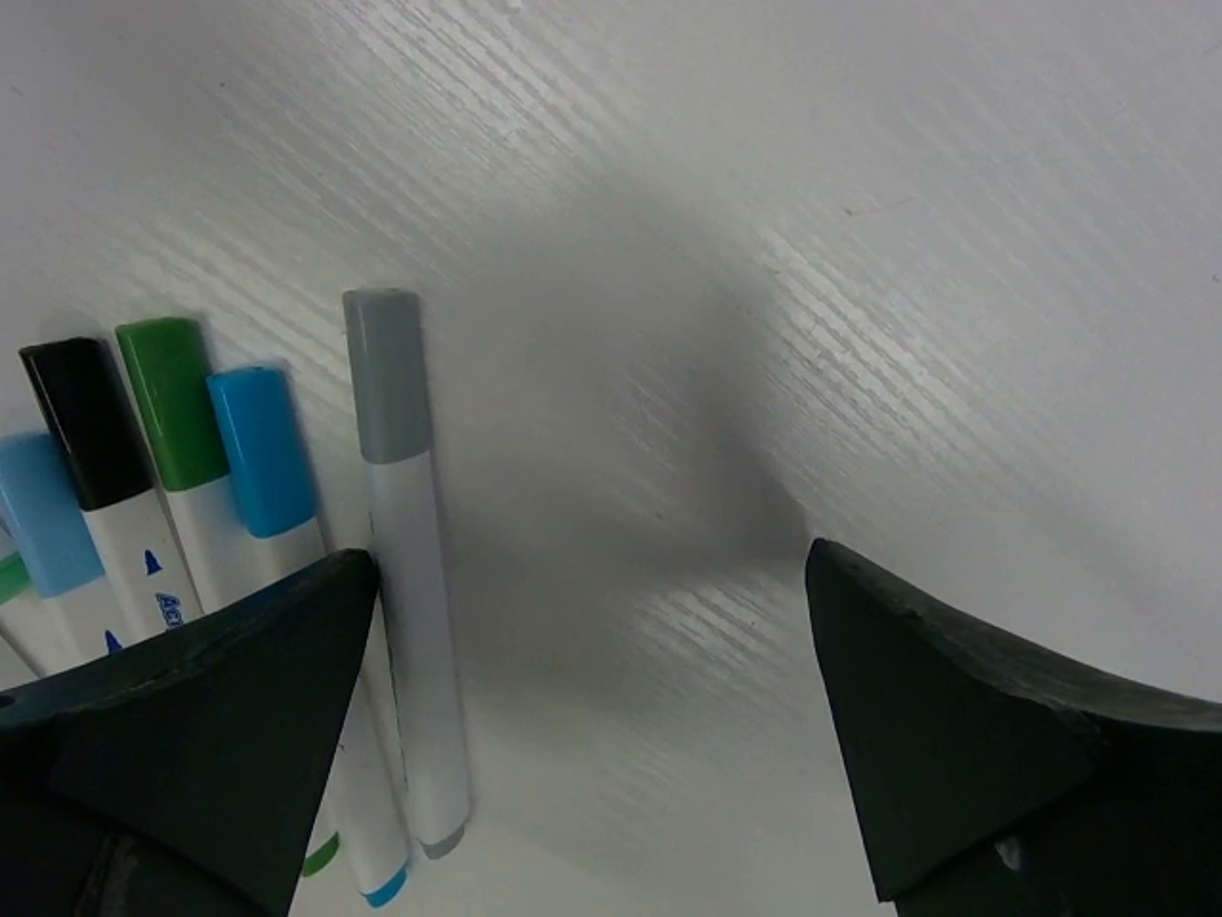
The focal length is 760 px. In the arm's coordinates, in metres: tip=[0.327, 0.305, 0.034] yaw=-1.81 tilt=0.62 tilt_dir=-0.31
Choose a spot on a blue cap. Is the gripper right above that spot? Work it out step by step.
Blue cap: pixel (270, 467)
Spot straight below the gripper: (587, 552)
Error right in the picture ≈ -0.059 m
Error up in the picture ≈ 0.022 m
Picture right, in the arm's axes = (cos(yaw), sin(yaw)) = (cos(-1.81), sin(-1.81)) = (-0.237, -0.972)
Picture up, in the arm's axes = (-sin(yaw), cos(yaw)) = (0.972, -0.237)
Move = error right · picture right + error up · picture up = -0.059 · (-0.237, -0.972) + 0.022 · (0.972, -0.237) = (0.035, 0.052) m
Target = tip + move = (0.327, 0.305) + (0.035, 0.052) = (0.362, 0.357) m
Distance to move = √(0.035² + 0.052²) = 0.063 m
Lined up (within 0.02 m)? 0.063 ≥ 0.02, so no
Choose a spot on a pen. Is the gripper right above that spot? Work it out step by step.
Pen: pixel (379, 316)
Spot straight below the gripper: (587, 552)
Error right in the picture ≈ -0.037 m
Error up in the picture ≈ 0.049 m
Picture right, in the arm's axes = (cos(yaw), sin(yaw)) = (cos(-1.81), sin(-1.81)) = (-0.237, -0.972)
Picture up, in the arm's axes = (-sin(yaw), cos(yaw)) = (0.972, -0.237)
Move = error right · picture right + error up · picture up = -0.037 · (-0.237, -0.972) + 0.049 · (0.972, -0.237) = (0.056, 0.024) m
Target = tip + move = (0.327, 0.305) + (0.056, 0.024) = (0.383, 0.329) m
Distance to move = √(0.056² + 0.024²) = 0.061 m
Lined up (within 0.02 m)? 0.061 ≥ 0.02, so no
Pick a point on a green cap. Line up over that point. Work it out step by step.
Green cap: pixel (163, 348)
Spot straight below the gripper: (587, 552)
Error right in the picture ≈ -0.074 m
Error up in the picture ≈ 0.044 m
Picture right, in the arm's axes = (cos(yaw), sin(yaw)) = (cos(-1.81), sin(-1.81)) = (-0.237, -0.972)
Picture up, in the arm's axes = (-sin(yaw), cos(yaw)) = (0.972, -0.237)
Move = error right · picture right + error up · picture up = -0.074 · (-0.237, -0.972) + 0.044 · (0.972, -0.237) = (0.060, 0.061) m
Target = tip + move = (0.327, 0.305) + (0.060, 0.061) = (0.387, 0.366) m
Distance to move = √(0.060² + 0.061²) = 0.086 m
Lined up before moving (within 0.02 m)? 0.086 ≥ 0.02, so no
